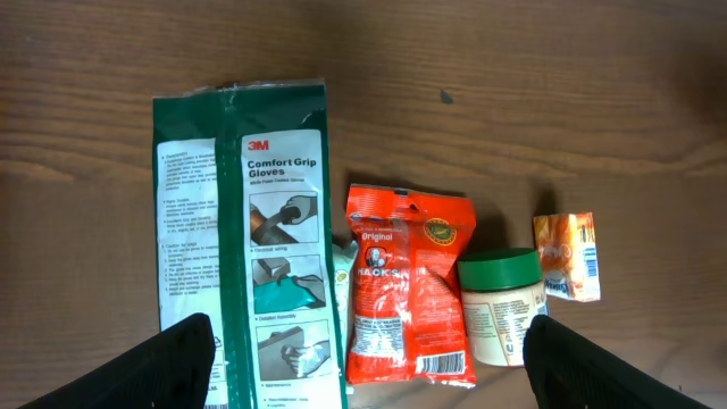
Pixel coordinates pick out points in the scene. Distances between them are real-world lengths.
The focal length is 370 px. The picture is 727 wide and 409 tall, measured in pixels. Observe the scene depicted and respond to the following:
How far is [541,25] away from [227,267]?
15.12 inches

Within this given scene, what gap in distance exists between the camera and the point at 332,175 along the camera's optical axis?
1.053 feet

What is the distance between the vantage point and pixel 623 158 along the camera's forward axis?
0.39 m

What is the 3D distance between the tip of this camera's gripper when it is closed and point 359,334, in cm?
20.6

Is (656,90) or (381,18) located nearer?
(381,18)

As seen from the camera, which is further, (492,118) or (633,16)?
(633,16)

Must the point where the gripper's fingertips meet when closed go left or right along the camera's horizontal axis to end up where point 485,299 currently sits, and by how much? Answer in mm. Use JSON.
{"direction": "right", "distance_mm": 93}

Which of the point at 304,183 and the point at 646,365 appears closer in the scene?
the point at 304,183

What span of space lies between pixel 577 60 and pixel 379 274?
31.3 cm

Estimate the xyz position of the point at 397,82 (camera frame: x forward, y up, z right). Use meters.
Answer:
(0.343, 0.114, 0.028)

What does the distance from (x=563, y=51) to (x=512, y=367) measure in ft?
1.06

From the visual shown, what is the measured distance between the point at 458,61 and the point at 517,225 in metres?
0.17

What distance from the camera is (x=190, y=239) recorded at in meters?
0.27

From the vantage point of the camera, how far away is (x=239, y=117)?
284 mm

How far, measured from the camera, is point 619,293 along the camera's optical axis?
1.224 ft

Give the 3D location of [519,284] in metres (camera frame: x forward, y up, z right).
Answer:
(0.279, -0.060, 0.116)

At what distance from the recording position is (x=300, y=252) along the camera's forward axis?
267 mm

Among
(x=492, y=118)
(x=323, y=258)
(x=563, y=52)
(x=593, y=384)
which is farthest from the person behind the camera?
(x=563, y=52)

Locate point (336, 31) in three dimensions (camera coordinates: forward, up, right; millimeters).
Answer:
(335, 158, -27)

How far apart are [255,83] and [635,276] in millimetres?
420

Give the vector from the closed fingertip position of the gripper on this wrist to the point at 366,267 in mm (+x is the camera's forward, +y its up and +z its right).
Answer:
(195, -15, 1)

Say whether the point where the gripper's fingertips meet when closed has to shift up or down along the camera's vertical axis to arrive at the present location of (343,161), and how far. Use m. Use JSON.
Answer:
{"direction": "up", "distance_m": 0.072}

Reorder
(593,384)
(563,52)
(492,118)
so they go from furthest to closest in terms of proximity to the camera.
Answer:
1. (563,52)
2. (492,118)
3. (593,384)

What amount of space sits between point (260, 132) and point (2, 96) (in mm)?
194

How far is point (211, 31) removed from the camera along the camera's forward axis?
12.26 inches

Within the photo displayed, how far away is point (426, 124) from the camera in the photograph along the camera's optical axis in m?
0.34

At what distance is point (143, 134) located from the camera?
0.29 m
